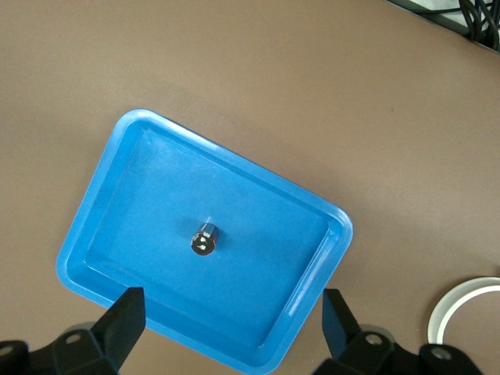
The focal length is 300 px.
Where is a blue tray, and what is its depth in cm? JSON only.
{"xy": [237, 304], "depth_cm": 43.6}
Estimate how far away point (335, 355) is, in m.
0.116
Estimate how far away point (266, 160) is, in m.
0.408
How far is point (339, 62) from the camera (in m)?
0.391
